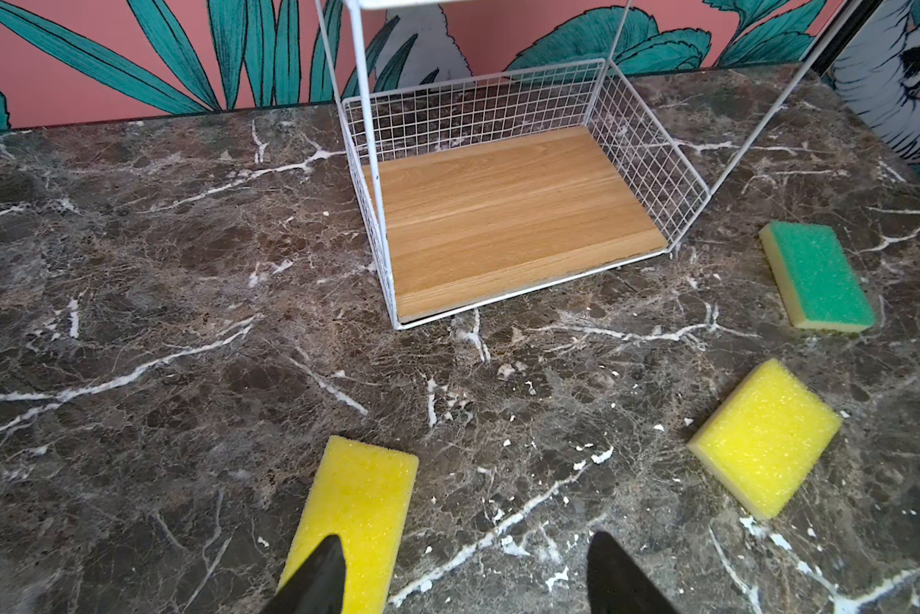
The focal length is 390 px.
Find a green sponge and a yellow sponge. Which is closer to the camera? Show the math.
Green sponge: at (812, 271), depth ≈ 39.6 cm
Yellow sponge: at (758, 443), depth ≈ 31.0 cm
Comparison: 31.0 < 39.6
Answer: yellow sponge
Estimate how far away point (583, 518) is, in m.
0.30
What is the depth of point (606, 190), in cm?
43.6
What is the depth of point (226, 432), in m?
0.31
